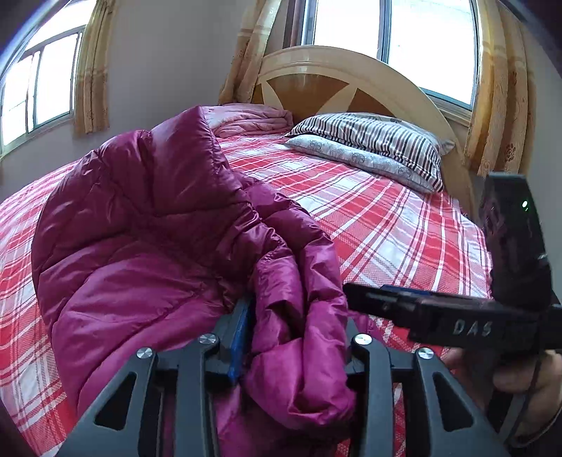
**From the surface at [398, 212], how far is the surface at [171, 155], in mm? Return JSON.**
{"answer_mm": 403}

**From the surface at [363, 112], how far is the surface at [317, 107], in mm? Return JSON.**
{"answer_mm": 262}

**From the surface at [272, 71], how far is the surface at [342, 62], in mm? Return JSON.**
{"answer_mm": 472}

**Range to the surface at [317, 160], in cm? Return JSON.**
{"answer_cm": 62.6}

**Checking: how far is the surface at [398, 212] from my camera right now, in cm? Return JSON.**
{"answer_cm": 38.5}

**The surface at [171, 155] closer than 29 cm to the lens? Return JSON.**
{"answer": true}

